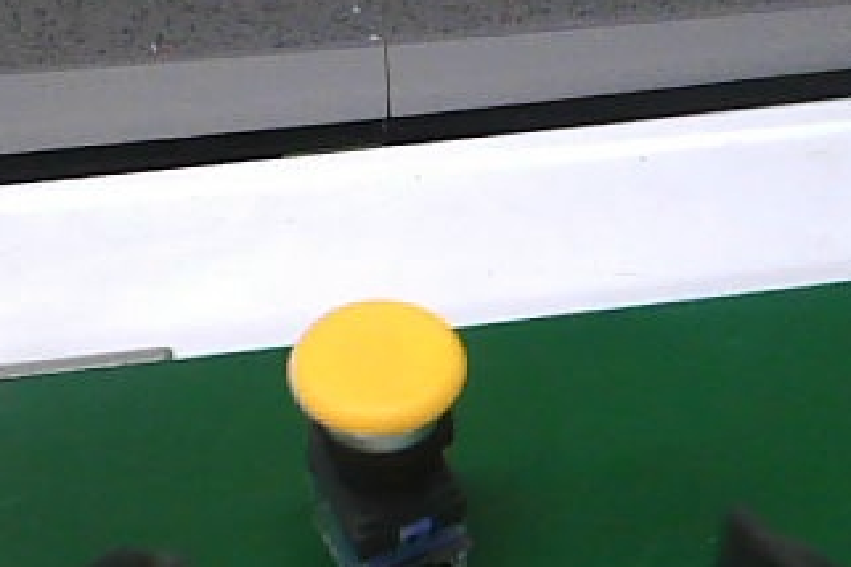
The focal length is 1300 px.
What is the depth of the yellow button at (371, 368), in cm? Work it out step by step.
Real size ~ 3.7 cm
Endpoints: (290, 368), (465, 368)
Apparent size = 465 - 290 = 175 px
Distance from the camera = focal length * real size / apparent size = 1300 * 3.7 / 175 = 27.5 cm
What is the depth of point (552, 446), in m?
0.36
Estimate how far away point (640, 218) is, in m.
0.52
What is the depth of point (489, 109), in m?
0.56
